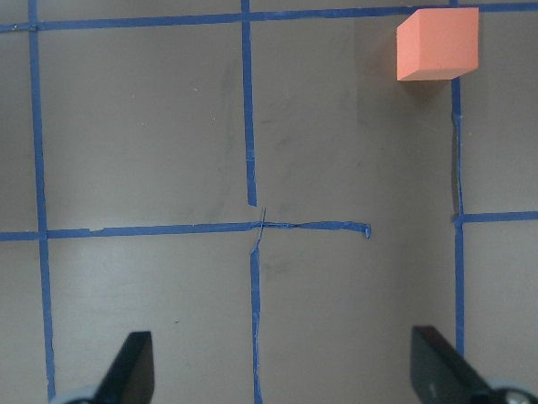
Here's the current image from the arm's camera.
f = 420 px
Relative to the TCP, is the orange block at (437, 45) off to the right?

yes

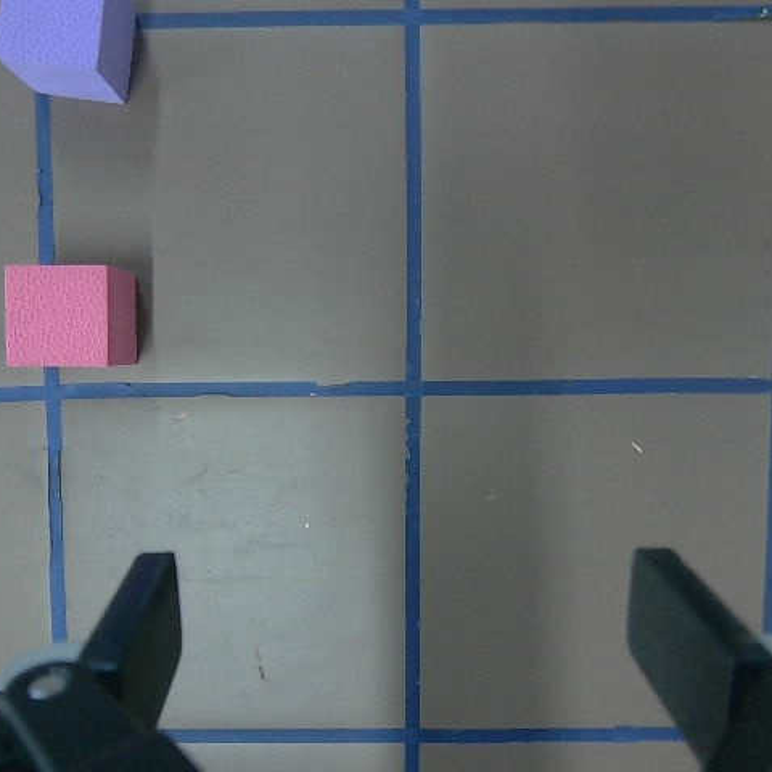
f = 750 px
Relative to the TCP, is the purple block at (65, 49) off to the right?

no

